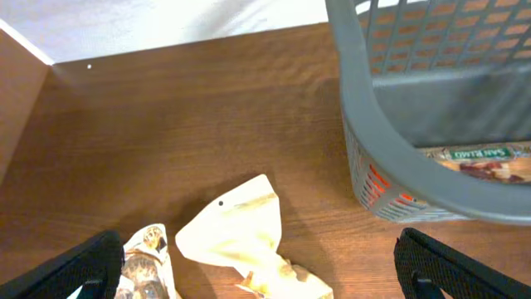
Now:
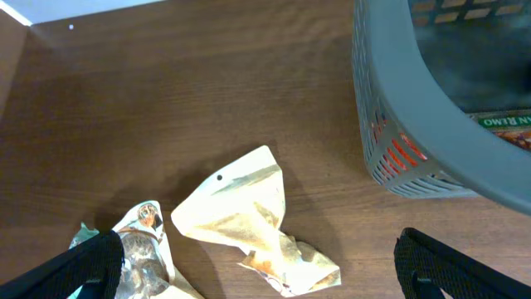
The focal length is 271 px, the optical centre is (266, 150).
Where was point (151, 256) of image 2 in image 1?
[153, 278]
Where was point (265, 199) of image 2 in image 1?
[262, 224]
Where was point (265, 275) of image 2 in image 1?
[262, 296]
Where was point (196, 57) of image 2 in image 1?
[201, 95]
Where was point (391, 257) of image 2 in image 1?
[380, 280]
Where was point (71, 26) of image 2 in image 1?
[89, 66]
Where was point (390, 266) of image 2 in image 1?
[379, 289]
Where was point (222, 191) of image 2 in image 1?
[223, 216]
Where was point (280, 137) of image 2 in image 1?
[277, 167]
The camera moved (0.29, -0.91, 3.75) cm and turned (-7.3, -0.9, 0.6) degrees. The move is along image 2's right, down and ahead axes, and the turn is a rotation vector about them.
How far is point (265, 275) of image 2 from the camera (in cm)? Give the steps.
Match in image 1: (262, 296)
Lens distortion: small
Without the rotation = (262, 296) rotated by (7.3, 0.9, -0.6) degrees = (268, 254)
Disparity in y = 254 - 275 = -21 px
Pixels from centre = 254 - 150 = 104 px
Depth = (focal length * move down - pixels from centre * move ahead) / disparity = (271 * (-0.91) - 104 * 3.75) / (-21) = (-246.61 - 390) / (-21) = -636.61 / (-21) = 30.3 cm
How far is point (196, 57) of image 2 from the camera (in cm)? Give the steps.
Match in image 1: (201, 95)
Lens distortion: small
Without the rotation = (201, 95) rotated by (7.3, 0.9, -0.6) degrees = (203, 59)
Disparity in x = 203 - 196 = 7 px, too small to triangulate
Depth by eye ~ 47.0 cm
